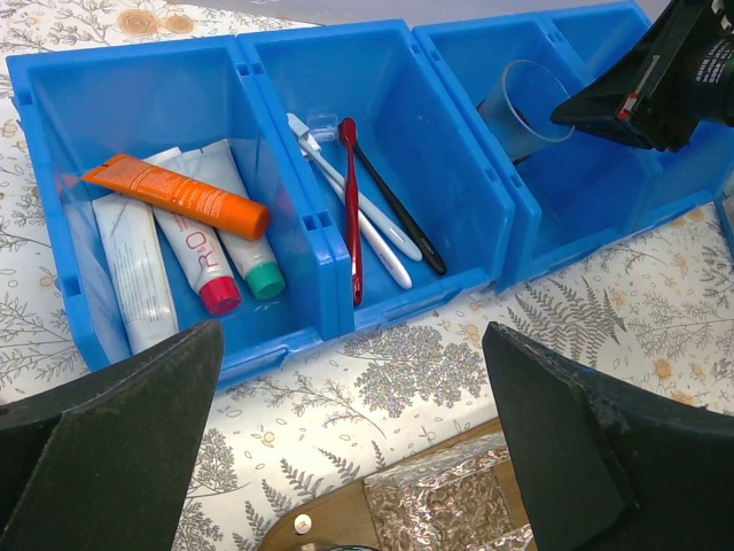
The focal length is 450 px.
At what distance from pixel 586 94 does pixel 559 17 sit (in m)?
0.131

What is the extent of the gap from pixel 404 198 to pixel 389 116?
0.080m

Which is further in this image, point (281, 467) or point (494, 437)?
point (281, 467)

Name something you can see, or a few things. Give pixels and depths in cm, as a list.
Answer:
- white toothbrush (365,219): 41.8 cm
- white toothpaste (189,247): 35.3 cm

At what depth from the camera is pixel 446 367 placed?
39.7 cm

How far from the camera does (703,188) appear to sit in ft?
1.606

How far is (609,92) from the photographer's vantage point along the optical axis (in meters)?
0.365

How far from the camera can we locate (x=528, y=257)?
372mm

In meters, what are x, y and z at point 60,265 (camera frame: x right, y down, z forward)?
(-0.166, -0.008, 0.248)

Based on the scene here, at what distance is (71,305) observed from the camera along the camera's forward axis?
0.241 meters

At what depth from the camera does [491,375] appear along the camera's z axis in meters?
0.144

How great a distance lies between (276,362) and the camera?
324 millimetres

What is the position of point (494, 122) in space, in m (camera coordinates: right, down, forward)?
(0.128, -0.147, 0.418)

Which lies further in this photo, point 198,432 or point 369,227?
point 369,227

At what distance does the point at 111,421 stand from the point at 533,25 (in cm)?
50.9

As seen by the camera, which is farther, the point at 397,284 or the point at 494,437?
the point at 397,284

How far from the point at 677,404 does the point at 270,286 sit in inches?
11.90

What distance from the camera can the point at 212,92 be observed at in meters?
0.366
